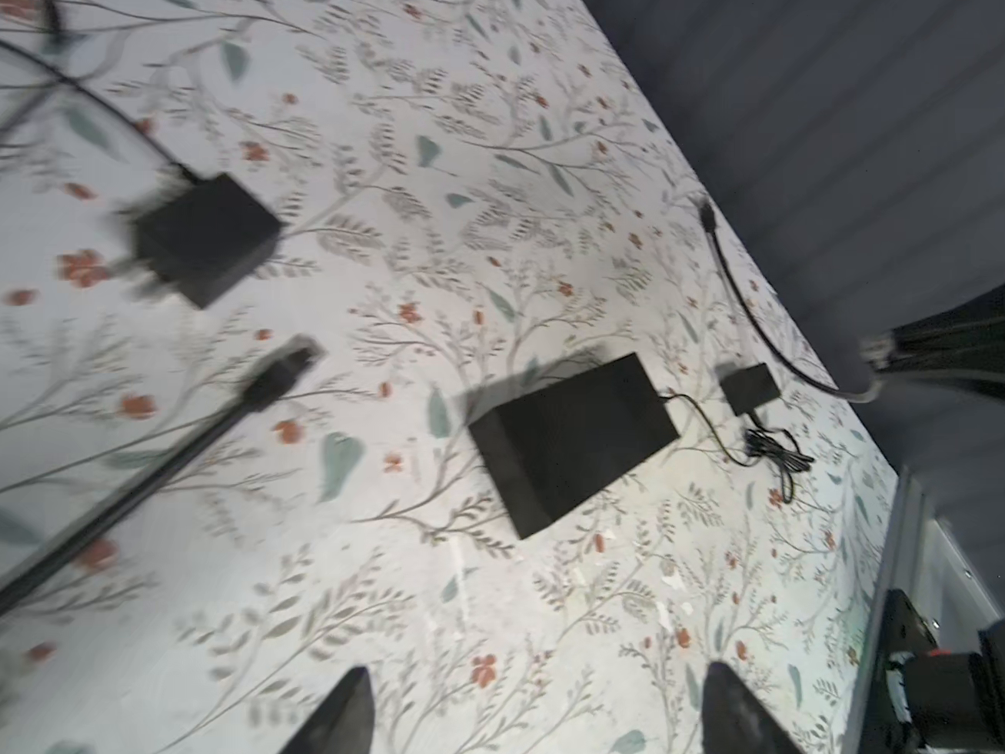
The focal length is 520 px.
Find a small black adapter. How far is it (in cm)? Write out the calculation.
Position in the image: (211, 232)
Endpoints: (157, 275), (253, 197)
Apparent size = sqrt((253 - 157)^2 + (275 - 197)^2) = 124 px
Physical size ≈ 5.2 cm
Distance = focal length * physical size / apparent size = 520 * 5.2 / 124 = 21.8 cm
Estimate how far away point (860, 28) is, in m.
0.526
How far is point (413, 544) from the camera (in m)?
0.250
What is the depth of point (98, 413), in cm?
19.7
